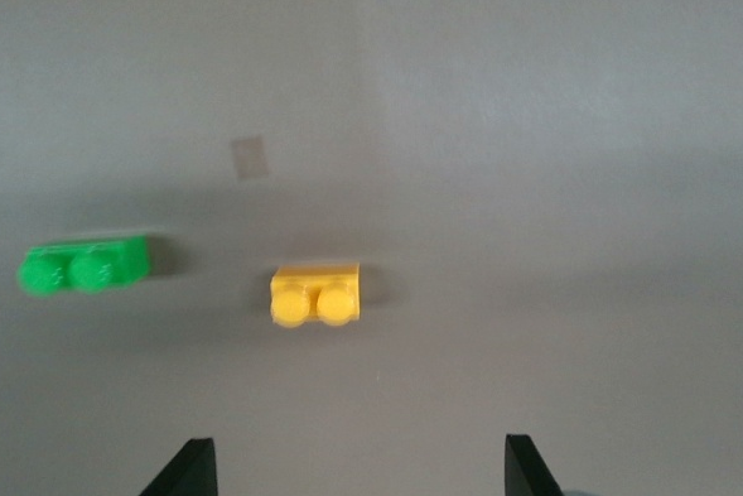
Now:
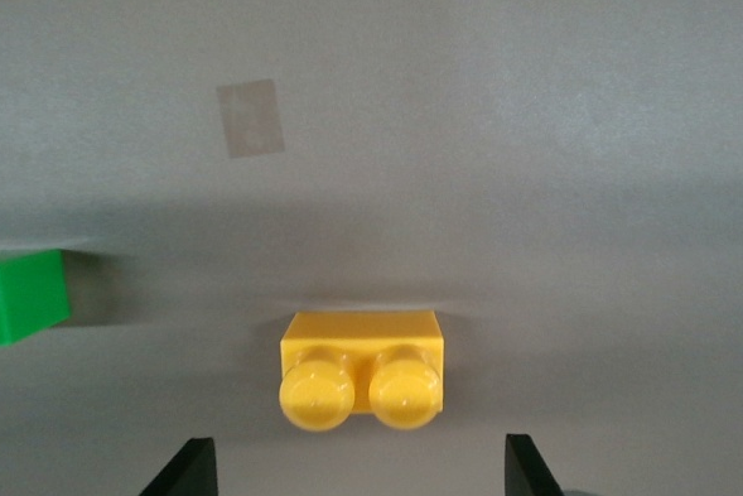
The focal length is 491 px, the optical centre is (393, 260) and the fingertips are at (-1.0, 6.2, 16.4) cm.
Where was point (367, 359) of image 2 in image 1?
[317, 289]
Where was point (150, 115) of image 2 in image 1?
[190, 156]
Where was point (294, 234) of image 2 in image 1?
[277, 221]
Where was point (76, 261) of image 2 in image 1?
[154, 242]
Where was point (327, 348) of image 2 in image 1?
[295, 285]
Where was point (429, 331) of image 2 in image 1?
[352, 273]
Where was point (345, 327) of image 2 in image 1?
[306, 272]
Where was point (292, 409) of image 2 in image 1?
[277, 316]
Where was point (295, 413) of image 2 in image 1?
[279, 318]
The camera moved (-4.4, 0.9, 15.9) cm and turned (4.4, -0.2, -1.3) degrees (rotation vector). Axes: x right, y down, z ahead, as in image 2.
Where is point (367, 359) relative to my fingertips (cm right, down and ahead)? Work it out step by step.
In image 1: (317, 289)
Lens distortion: small
Corrected for the turn = (317, 289) rotated by (-4.4, 0.2, 1.3) degrees = (317, 325)
Parallax in x = 317 - 367 = -50 px
Pixels from centre = 317 - 393 = -76 px
Depth = (focal length · move right - pixels from centre · move ahead) / parallax = (491 · (-4.4) - (-76) · 15.9) / (-50) = (-2160.4 - (-1208.4)) / (-50) = -952 / (-50) = 19.0 cm
Right of the camera = (x - centre x) · depth / focal length = (367 - 393) · 19.0 / 491 = -1.0 cm
Down from the camera = (y - centre y) · depth / focal length = (359 - 260) · 19.0 / 491 = 3.8 cm
From the fingertips = (right, down, depth) - fingertips = (-1.0, 3.8, 19.0) - (-1.0, 6.2, 16.4) = (0.0, -2.4, 2.6) cm
Between the fingers? no
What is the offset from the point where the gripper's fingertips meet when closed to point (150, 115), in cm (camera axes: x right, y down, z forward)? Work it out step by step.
In image 1: (190, 156)
Lens distortion: small
Corrected for the turn = (190, 156) rotated by (-4.4, 0.2, 1.3) degrees = (197, 190)
Parallax in y = 190 - 115 = 75 px
Pixels from centre = 190 - 260 = -70 px
Depth = (focal length · move down - pixels from centre · move ahead) / parallax = (491 · 0.9 - (-70) · 15.9) / 75 = (441.9 - (-1113)) / 75 = 1554.9 / 75 = 20.7 cm
Right of the camera ≈ -10.4 cm
Down from the camera ≈ -6.2 cm
From the fingertips = (right, down, depth) - fingertips = (-10.4, -6.2, 20.7) - (-1.0, 6.2, 16.4) = (-9.4, -12.4, 4.3) cm
Between the fingers? no
